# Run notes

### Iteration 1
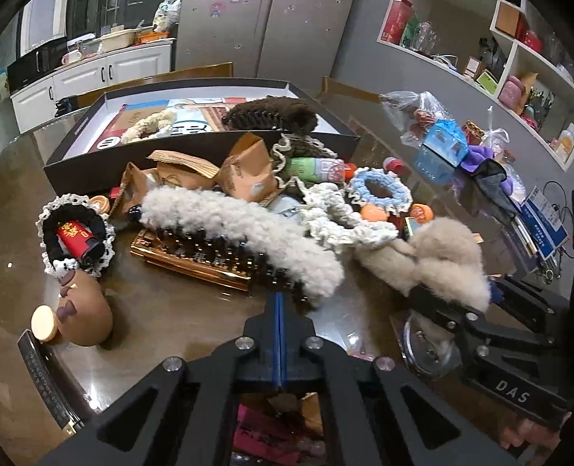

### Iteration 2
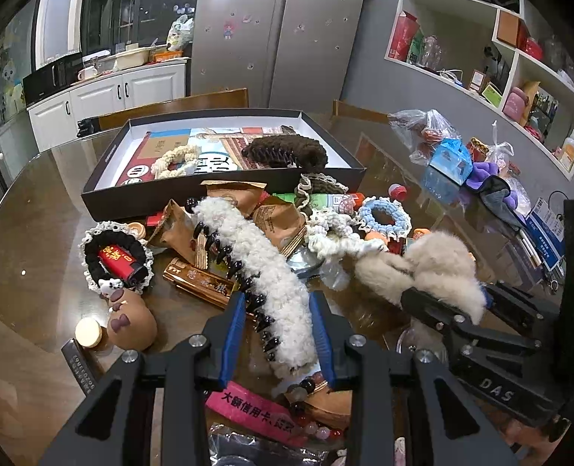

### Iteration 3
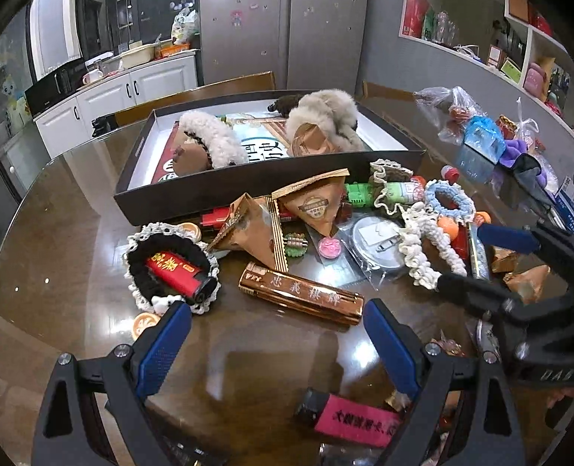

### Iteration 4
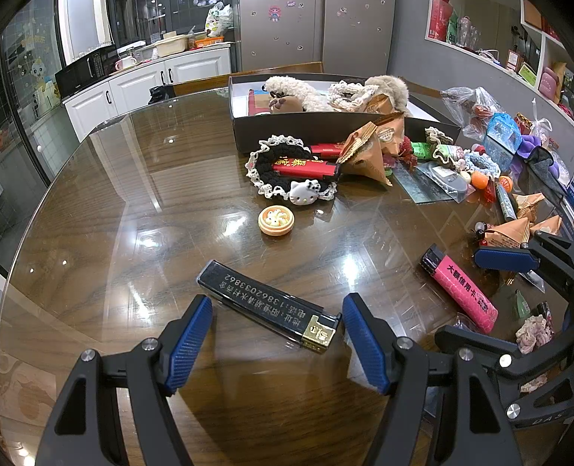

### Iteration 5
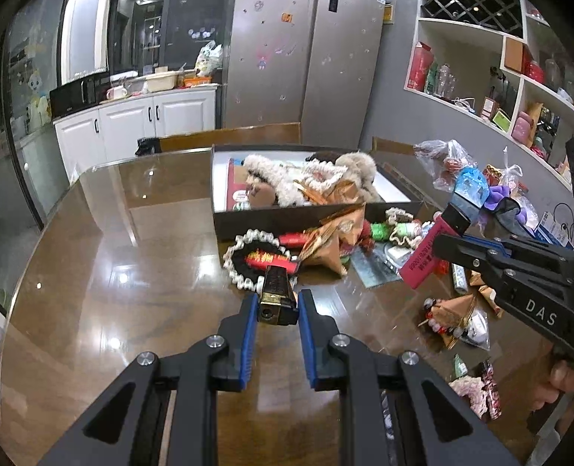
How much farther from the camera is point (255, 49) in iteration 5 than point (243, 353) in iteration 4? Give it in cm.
79.3 centimeters
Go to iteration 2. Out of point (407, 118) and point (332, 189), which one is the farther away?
point (407, 118)
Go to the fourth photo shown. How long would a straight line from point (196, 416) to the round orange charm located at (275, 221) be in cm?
13.1 centimeters
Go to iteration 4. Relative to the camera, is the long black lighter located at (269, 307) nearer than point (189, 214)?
yes
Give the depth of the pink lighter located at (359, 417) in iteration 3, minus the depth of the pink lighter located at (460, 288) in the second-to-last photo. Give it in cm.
-2.9 centimeters
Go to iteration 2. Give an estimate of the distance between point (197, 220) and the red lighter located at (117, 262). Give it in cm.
7.8 centimeters
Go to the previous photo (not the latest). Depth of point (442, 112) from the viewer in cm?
41.8 centimeters
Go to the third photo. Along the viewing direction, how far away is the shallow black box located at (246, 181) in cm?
18.0 centimeters
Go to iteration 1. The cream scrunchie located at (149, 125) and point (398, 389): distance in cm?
29.0 centimeters
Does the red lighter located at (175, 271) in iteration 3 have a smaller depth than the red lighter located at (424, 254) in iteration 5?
yes
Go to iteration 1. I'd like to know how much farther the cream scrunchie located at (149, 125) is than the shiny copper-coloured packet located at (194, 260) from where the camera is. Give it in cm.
7.4 centimeters
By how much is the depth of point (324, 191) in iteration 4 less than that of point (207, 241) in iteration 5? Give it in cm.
8.8 centimeters
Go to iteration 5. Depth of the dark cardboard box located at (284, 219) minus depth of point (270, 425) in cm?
14.0 centimeters
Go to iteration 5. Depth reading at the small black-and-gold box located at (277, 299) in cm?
11.3 centimeters
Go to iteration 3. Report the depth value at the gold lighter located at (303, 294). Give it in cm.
13.7 centimeters
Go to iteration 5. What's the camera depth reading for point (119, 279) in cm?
19.8 centimeters
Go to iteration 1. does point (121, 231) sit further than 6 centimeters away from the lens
yes
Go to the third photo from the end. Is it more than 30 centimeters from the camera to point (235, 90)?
yes
